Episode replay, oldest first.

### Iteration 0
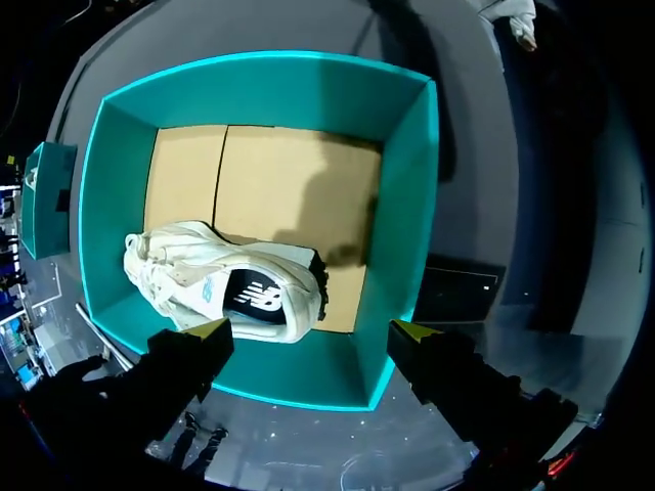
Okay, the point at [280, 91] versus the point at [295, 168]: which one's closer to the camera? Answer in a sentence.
It's the point at [280, 91].
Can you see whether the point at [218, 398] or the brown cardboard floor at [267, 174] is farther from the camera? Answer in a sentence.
The point at [218, 398] is further.
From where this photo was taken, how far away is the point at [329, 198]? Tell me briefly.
26.8 cm, roughly.
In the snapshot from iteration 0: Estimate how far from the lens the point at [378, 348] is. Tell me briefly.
Depth: 18.0 cm.
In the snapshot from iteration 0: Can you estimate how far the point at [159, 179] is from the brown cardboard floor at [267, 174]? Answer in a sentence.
That's roughly 18.5 cm.

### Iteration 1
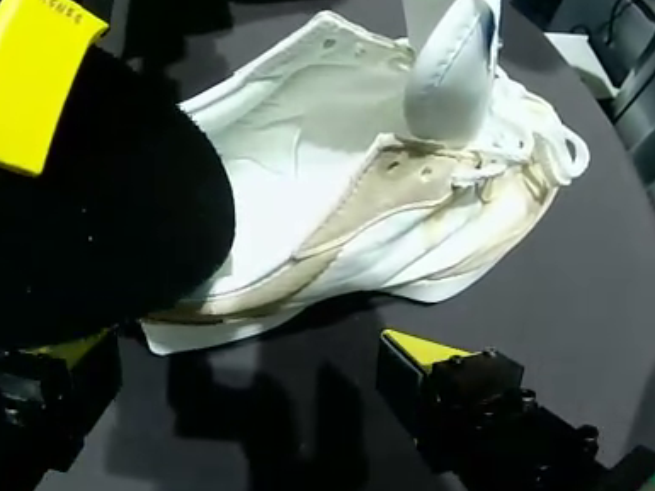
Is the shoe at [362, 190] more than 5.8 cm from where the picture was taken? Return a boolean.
True
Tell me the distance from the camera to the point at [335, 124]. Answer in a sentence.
The depth is 15.9 cm.
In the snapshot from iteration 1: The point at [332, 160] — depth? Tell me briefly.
Somewhere near 17.4 cm.

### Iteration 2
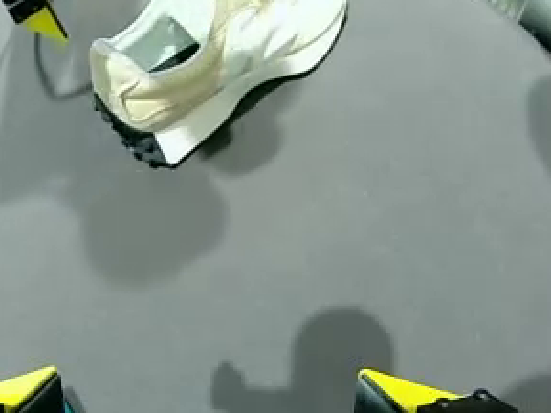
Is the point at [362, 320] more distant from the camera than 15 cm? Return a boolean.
True
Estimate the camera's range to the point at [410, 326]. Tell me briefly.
Around 27.8 cm.
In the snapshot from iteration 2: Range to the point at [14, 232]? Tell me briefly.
Maybe 33.0 cm.
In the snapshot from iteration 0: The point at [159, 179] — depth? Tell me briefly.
Estimated at 26.1 cm.
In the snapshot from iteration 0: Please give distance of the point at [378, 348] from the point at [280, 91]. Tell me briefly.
Roughly 26.3 cm in a straight line.
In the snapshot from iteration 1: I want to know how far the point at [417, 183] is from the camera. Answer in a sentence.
It's 11.0 cm away.
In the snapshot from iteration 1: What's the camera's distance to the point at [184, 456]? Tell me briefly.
Depth: 15.7 cm.
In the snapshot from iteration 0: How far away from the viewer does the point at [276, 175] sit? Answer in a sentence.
It's roughly 26.4 cm from the lens.
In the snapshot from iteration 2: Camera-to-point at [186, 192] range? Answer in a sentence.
It's 33.3 cm away.
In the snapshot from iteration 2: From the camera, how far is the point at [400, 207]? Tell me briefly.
Roughly 31.5 cm from the viewpoint.
